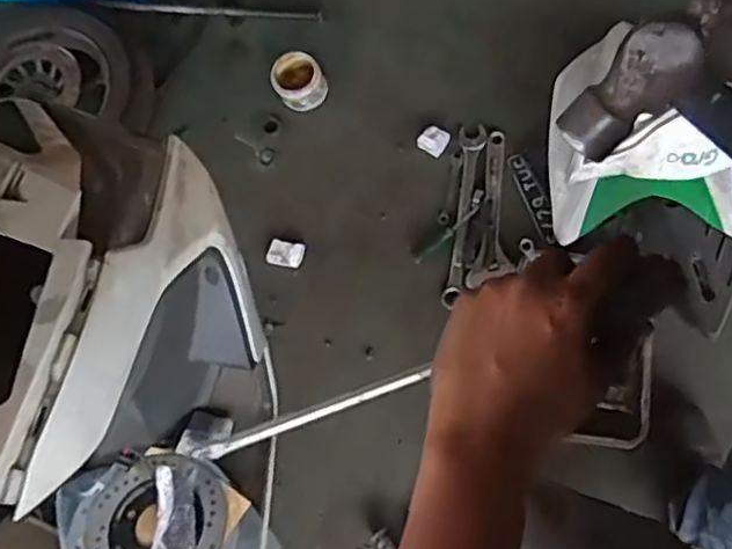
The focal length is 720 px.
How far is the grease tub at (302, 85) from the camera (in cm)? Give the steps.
Opposite edges: (299, 51), (299, 112)
Real size parallel to the image plane ≈ 13.5 cm
Size in the image = 112 - 51 = 61 px
Depth = focal length * real size / size in the image = 720 * 13.5 / 61 = 159.3 cm
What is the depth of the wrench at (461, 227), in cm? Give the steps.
Opposite edges: (472, 128), (452, 305)
Real size parallel to the image plane ≈ 36.8 cm
Size in the image = sqrt((472 - 452)^2 + (305 - 128)^2) = 178 px
Depth = focal length * real size / size in the image = 720 * 36.8 / 178 = 148.9 cm
